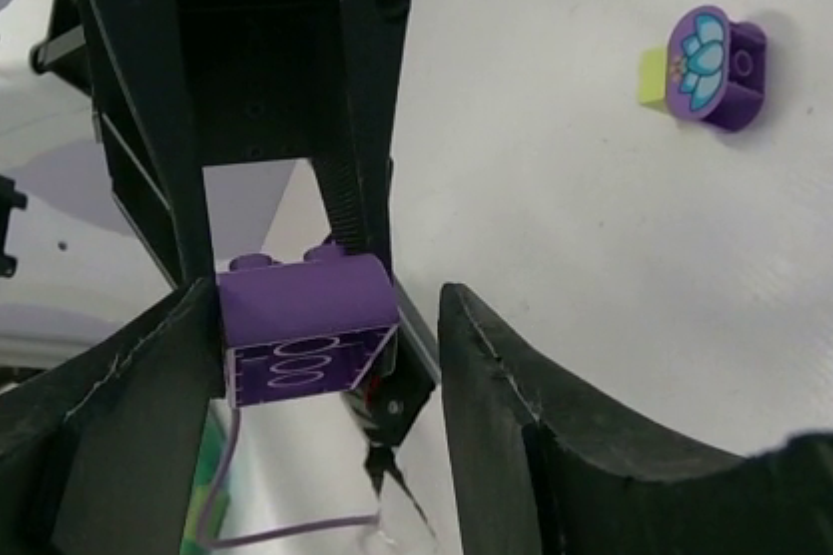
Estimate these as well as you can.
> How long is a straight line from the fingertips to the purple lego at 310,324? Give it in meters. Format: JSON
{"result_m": 0.007}
